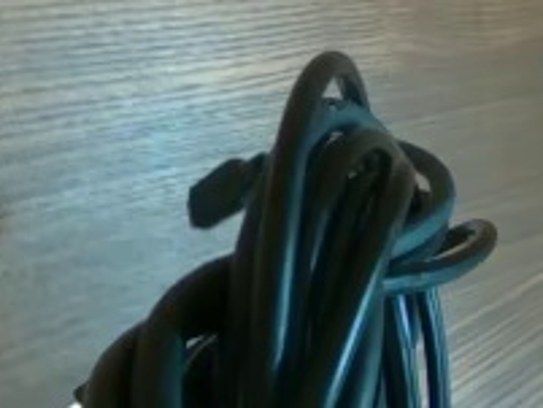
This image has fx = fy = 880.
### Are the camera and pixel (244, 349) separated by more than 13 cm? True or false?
false

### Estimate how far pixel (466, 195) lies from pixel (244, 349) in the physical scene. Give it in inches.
12.9 in

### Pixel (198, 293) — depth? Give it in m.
0.090 m

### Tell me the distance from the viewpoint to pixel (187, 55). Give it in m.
0.282 m

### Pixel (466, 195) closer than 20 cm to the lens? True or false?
false

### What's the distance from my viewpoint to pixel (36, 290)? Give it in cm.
24.5 cm

